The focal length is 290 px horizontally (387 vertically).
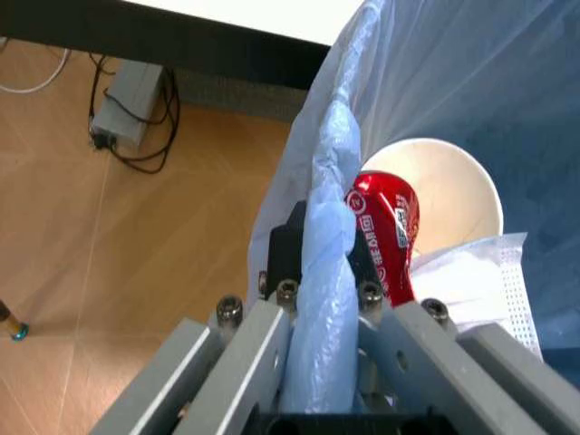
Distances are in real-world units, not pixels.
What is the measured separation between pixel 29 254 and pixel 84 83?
1.509 ft

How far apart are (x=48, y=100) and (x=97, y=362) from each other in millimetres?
656

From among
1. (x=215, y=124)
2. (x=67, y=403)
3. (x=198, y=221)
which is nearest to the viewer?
(x=67, y=403)

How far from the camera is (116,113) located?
36.36 inches

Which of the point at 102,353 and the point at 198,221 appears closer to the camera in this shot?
the point at 102,353

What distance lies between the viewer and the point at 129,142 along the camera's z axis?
36.49 inches

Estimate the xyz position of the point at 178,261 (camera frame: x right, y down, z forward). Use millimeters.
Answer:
(-327, 94, 867)

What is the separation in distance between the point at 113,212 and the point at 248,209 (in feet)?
1.318

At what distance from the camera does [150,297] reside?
0.816 m

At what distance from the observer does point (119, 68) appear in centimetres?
101.9

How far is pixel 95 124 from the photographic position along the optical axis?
89.7cm

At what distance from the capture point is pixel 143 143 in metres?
0.961

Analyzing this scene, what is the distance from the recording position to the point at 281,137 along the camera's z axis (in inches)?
43.60

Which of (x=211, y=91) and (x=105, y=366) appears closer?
(x=105, y=366)

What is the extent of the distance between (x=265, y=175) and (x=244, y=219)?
5.94 inches

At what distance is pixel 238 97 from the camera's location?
3.443 ft

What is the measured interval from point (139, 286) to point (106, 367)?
0.167 meters

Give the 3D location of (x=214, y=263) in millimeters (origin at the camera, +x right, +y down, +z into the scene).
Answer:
(-228, 100, 892)

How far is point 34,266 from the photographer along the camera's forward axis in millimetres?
770

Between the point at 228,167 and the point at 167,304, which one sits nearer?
the point at 167,304

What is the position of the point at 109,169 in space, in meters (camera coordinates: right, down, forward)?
(-0.560, -0.116, 0.906)

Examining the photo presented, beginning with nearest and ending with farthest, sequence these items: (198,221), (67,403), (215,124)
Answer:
(67,403)
(198,221)
(215,124)
